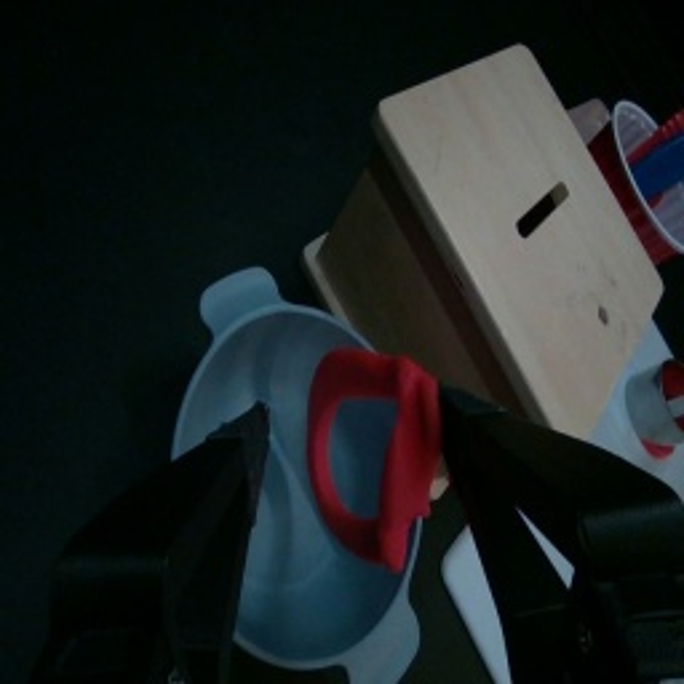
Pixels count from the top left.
Give me the depth of pixel (199,287).
A: 0.119 m B: 0.056 m C: 0.526 m D: 0.250 m
Answer:
D
Camera-to-pixel (20,452) range?
A: 0.193 m B: 0.639 m C: 0.351 m
Answer:
A
How far does pixel (201,60) lie from the point of view of this shot?
A: 0.299 m B: 0.155 m
Answer:
A
distance camera pixel (412,30)
A: 0.591 m B: 0.844 m C: 1.207 m D: 0.414 m
Answer:
D
